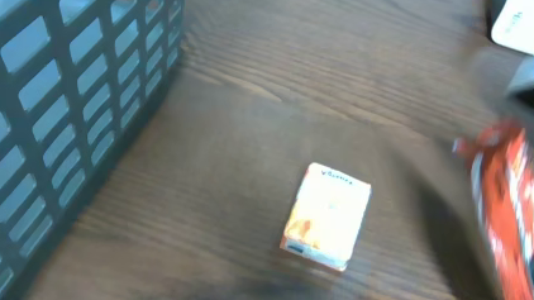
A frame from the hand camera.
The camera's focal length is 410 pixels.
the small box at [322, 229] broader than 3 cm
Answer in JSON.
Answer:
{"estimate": true}
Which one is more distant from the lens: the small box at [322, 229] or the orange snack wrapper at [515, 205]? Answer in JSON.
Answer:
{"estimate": "small box"}
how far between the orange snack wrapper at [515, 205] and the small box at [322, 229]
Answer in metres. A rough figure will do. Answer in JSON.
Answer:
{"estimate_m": 0.13}
